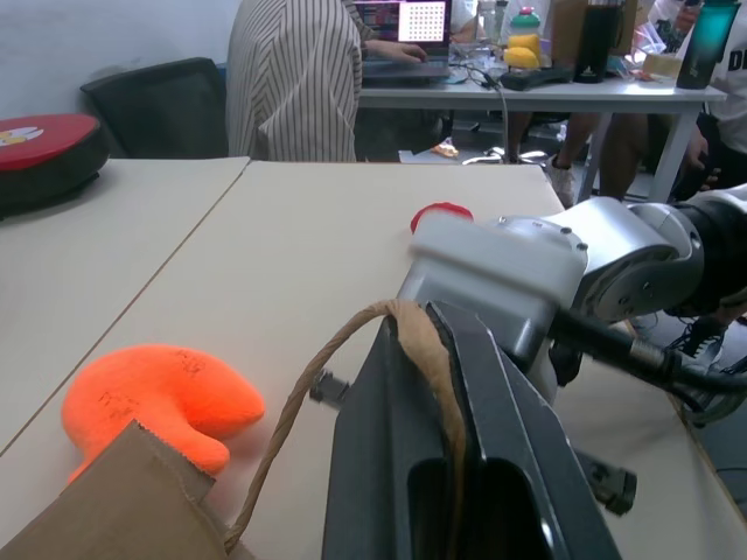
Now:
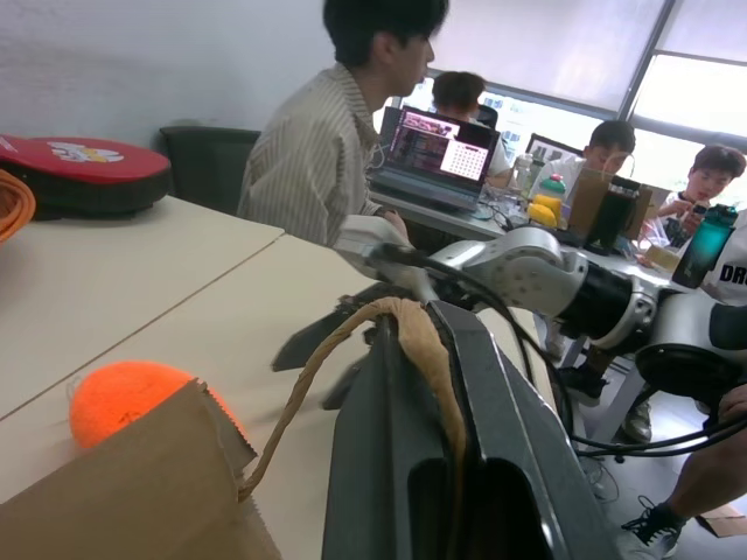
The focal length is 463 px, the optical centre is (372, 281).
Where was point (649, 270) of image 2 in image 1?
[650, 83]
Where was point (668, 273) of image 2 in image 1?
[671, 81]
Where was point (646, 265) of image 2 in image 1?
[645, 79]
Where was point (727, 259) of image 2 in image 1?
[735, 44]
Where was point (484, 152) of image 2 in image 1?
[441, 5]
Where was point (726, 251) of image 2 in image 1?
[733, 35]
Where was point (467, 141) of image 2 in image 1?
[419, 1]
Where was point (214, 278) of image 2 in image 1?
[184, 233]
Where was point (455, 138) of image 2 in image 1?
[406, 1]
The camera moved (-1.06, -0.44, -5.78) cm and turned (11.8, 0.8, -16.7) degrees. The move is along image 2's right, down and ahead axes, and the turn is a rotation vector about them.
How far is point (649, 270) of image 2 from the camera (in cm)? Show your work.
Match in image 1: (650, 83)
Lens distortion: small
With the camera's turn undone = (650, 83) rotated by (-11.8, -0.8, 16.7) degrees = (658, 268)
Shift in x = 658 − 649 = 9 px, too small to triangulate
Estimated depth ≈ 117.3 cm
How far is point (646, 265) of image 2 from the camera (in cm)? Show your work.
Match in image 1: (645, 79)
Lens distortion: small
With the camera's turn undone = (645, 79) rotated by (-11.8, -0.8, 16.7) degrees = (654, 263)
Shift in x = 654 − 646 = 8 px, too small to triangulate
Estimated depth ≈ 120.2 cm
